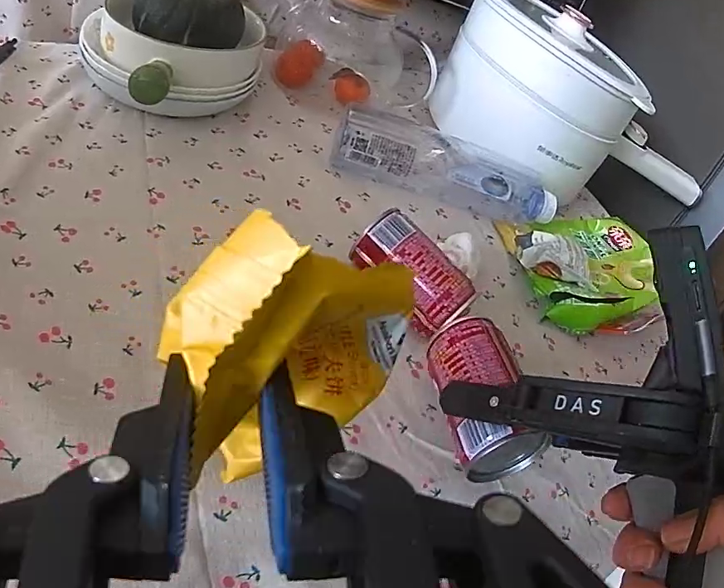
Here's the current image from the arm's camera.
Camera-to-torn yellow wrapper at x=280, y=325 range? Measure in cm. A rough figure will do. 11cm.
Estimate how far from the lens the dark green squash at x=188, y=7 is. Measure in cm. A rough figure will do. 35cm.
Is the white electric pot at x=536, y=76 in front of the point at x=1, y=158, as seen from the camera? No.
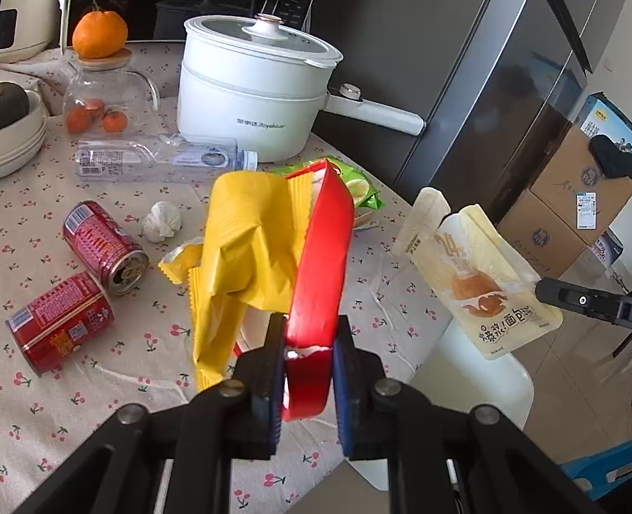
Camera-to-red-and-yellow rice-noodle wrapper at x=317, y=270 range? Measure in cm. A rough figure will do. 10cm.
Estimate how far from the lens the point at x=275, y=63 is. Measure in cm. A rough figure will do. 34cm.
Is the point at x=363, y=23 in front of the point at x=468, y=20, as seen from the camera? No.
